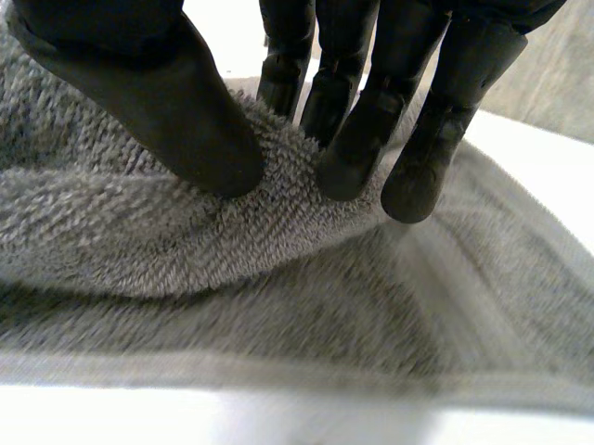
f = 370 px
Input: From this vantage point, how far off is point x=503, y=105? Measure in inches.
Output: Roughly 21.6 inches from the viewpoint.
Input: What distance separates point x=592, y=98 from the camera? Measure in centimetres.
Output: Approximately 47.5 centimetres.
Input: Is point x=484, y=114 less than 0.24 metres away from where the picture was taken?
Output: no
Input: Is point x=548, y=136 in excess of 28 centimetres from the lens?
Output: yes
